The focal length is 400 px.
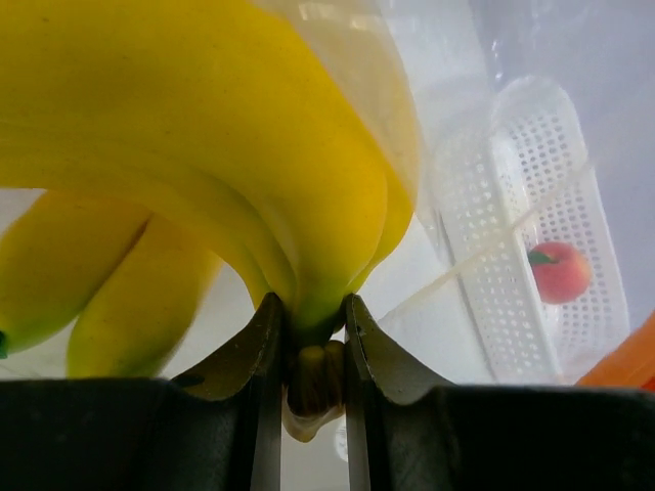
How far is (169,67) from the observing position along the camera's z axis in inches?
4.60

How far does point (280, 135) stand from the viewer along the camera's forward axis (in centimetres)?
13.0

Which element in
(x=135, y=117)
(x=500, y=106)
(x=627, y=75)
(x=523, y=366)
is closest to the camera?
(x=135, y=117)

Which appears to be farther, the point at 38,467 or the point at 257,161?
the point at 257,161

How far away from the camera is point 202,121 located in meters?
0.125

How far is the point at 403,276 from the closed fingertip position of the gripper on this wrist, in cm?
23.1

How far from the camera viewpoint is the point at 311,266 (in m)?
0.137

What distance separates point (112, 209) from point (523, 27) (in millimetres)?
551

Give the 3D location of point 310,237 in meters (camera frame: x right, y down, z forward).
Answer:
(-0.006, -0.004, 0.138)

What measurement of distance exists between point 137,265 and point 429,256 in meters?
0.288

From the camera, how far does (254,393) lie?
0.239ft

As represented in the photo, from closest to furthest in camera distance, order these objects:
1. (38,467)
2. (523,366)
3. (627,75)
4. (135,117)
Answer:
(38,467), (135,117), (523,366), (627,75)

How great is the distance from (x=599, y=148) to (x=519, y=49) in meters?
0.164

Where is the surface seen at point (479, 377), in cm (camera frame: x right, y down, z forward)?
(16.3, 13.8, 42.8)

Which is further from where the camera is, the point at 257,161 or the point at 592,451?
the point at 257,161

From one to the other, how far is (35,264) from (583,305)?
1.976 feet

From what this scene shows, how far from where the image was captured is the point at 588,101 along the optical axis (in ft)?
1.599

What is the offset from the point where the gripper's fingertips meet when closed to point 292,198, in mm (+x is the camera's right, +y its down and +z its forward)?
(-8, -37, -13)

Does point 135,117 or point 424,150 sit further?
point 424,150

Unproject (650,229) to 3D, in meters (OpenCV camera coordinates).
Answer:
(0.399, -0.024, 0.489)

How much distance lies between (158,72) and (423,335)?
0.323 m

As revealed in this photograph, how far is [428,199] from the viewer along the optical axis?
40.7cm

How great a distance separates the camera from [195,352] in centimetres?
23.9

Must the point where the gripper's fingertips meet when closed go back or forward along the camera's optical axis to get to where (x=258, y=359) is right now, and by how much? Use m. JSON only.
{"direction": "back", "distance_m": 0.062}

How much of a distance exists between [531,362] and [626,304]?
257 mm

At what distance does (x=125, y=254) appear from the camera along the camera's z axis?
17.9 centimetres

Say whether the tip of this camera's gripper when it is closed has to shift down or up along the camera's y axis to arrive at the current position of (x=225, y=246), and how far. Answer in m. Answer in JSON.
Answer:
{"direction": "up", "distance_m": 0.021}
